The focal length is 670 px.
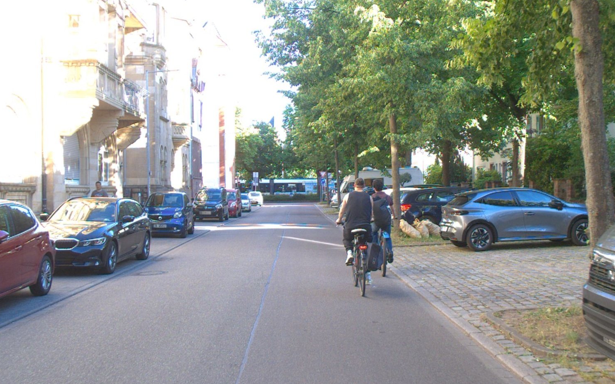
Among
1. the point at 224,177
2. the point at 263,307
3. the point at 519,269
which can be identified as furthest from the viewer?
the point at 224,177

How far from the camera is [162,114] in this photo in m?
37.0

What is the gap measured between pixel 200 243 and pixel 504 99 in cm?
1739

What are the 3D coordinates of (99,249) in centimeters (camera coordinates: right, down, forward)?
(-407, 108, 1307)

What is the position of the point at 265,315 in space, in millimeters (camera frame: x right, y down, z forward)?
(-547, 1538, 8723)

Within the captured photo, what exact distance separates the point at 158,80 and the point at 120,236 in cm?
2311

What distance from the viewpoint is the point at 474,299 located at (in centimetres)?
954

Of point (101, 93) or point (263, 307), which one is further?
point (101, 93)

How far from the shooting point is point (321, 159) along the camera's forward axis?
5980 centimetres

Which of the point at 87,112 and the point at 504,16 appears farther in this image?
the point at 87,112

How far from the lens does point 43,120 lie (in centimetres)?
1986

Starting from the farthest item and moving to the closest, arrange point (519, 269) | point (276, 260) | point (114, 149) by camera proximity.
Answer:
point (114, 149) → point (276, 260) → point (519, 269)

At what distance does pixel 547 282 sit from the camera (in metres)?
10.7

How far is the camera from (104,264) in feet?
42.7

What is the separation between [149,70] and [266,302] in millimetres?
27362

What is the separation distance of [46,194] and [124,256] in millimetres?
6820

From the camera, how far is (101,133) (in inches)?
929

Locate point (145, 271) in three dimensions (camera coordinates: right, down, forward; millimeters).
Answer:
(-3555, 1649, 14620)

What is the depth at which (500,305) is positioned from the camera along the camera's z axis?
9.03 metres

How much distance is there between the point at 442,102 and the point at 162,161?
23.4 metres

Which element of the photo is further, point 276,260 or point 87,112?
point 87,112

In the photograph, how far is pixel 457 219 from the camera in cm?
1622

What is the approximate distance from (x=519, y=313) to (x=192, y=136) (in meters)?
41.3
